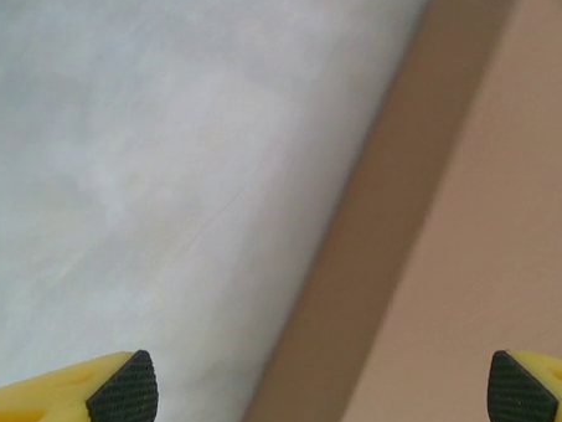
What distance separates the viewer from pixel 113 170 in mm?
150

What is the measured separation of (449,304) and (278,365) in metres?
0.066

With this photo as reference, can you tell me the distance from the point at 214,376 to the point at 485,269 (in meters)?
0.103

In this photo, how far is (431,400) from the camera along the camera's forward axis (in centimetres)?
16.5

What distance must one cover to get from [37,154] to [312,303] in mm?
101

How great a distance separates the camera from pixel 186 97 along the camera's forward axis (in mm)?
155

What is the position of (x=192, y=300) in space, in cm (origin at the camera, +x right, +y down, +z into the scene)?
(-2.9, 3.0, 16.9)

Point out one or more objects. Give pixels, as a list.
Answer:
- box (524, 255)

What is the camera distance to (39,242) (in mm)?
145

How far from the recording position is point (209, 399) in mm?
178

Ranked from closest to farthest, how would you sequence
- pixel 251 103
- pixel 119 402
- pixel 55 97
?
1. pixel 119 402
2. pixel 55 97
3. pixel 251 103

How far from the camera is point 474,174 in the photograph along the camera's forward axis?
15.6 centimetres

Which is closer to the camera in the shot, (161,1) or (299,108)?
(161,1)

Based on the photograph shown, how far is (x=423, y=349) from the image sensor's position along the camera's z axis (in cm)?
16.0

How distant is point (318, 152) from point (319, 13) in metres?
0.049

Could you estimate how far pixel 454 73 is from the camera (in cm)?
15.9

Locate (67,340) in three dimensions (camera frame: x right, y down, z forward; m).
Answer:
(-0.064, 0.039, 0.154)
